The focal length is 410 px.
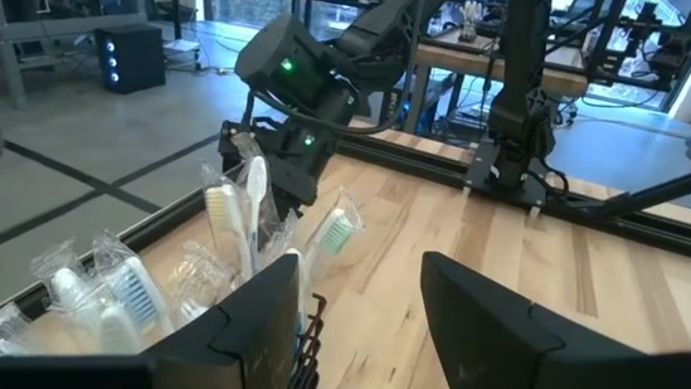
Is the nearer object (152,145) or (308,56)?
(308,56)

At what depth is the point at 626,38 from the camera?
2.175 metres

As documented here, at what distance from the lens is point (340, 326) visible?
404 millimetres

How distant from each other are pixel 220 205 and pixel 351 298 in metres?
0.248

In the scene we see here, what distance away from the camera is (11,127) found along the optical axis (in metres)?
2.600

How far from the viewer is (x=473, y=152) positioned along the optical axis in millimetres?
805

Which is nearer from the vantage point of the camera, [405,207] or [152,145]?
[405,207]

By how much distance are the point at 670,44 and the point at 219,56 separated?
3999 mm

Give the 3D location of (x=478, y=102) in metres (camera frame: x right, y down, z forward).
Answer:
(0.997, -0.690, 3.093)

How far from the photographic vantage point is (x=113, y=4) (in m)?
3.445

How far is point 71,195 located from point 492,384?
96.04 inches

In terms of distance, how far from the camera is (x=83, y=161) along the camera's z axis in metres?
2.351

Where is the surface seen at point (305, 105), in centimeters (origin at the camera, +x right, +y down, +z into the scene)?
(-3.9, -8.5, 38.7)

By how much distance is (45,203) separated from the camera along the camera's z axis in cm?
195.4

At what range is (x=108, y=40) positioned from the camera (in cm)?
317.3

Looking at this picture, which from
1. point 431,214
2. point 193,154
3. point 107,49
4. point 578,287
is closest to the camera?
point 578,287

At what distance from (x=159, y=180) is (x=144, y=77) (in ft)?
5.472

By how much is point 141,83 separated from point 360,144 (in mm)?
3353

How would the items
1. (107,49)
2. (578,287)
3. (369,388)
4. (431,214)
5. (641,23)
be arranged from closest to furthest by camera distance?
(369,388)
(578,287)
(431,214)
(641,23)
(107,49)

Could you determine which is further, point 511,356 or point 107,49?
point 107,49

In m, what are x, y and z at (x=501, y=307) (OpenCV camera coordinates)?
(0.028, 0.020, 0.074)

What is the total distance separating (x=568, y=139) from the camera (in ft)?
11.328

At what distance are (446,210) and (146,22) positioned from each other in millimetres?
3888
